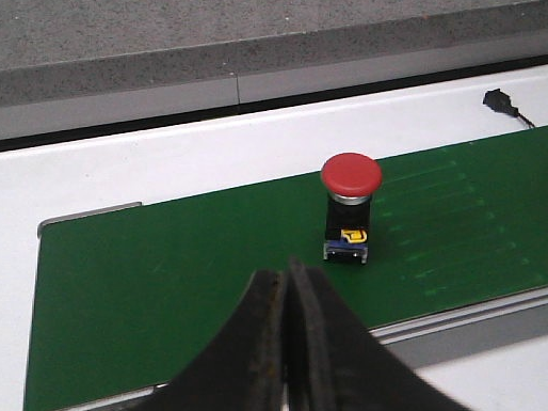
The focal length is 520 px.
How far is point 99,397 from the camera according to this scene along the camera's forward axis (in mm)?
313

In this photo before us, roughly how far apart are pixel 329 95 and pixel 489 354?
340 mm

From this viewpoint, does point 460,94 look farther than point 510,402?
Yes

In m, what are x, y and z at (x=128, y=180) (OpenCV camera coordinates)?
(-0.147, -0.025, 0.534)

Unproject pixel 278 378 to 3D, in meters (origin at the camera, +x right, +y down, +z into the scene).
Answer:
(0.001, 0.028, 0.085)

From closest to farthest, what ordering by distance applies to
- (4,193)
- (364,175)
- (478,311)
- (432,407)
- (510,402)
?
(432,407) < (364,175) < (478,311) < (510,402) < (4,193)

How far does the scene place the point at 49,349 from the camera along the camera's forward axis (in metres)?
0.336

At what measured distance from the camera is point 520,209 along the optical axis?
0.393 metres

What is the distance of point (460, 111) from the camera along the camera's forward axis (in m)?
0.586

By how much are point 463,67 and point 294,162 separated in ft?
0.834

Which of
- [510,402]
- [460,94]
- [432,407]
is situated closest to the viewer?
[432,407]

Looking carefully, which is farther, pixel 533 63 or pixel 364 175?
pixel 533 63

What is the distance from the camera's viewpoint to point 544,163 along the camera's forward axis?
425 millimetres

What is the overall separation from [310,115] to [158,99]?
0.170 m

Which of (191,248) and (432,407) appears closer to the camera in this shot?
(432,407)

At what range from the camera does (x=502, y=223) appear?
0.385 metres

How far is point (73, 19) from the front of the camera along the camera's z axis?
1.863 ft

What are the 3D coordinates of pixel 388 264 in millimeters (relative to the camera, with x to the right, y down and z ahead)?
(80, 41, 365)

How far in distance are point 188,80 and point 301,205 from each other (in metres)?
0.228

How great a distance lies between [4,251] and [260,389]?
473mm

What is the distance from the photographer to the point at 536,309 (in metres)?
0.362

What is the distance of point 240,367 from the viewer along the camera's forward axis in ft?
0.252

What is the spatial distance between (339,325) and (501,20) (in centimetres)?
58.1
